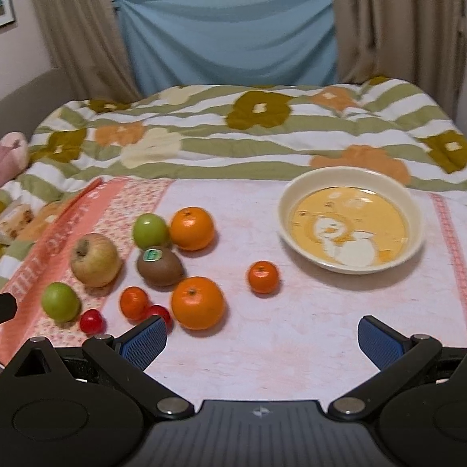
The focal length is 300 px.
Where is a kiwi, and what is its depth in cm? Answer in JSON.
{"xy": [160, 267], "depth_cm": 34.2}
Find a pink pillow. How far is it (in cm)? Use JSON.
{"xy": [8, 158], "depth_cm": 78.7}
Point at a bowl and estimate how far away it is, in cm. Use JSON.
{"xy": [334, 178], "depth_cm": 43.9}
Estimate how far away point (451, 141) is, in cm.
80.3
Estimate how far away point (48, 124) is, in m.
1.06
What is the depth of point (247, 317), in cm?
32.3
